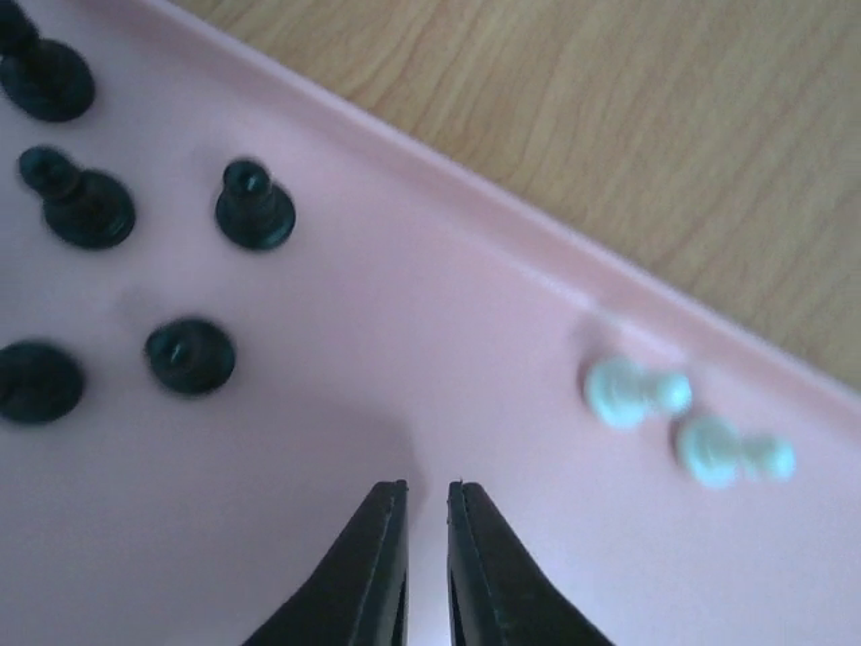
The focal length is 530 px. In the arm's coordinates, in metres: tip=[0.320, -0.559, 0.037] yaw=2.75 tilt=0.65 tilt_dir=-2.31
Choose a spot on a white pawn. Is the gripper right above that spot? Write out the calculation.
White pawn: at (623, 390)
Spot straight below the gripper: (412, 503)
Gap right in the image ≈ 0.045 m
Gap up in the image ≈ 0.023 m
Image right, in the arm's axes = (cos(yaw), sin(yaw)) = (cos(2.75), sin(2.75)) = (-0.924, 0.382)
Image up, in the arm's axes = (-sin(yaw), cos(yaw)) = (-0.382, -0.924)
Move = gap right × image right + gap up × image up = 0.045 × (-0.924, 0.382) + 0.023 × (-0.382, -0.924) = (-0.050, -0.004) m
New position = tip + move = (0.320, -0.559) + (-0.050, -0.004) = (0.270, -0.563) m
Distance to move = √((-0.050)² + (-0.004)²) = 0.050 m
Lined up (within 0.02 m)? 0.050 ≥ 0.02, so no
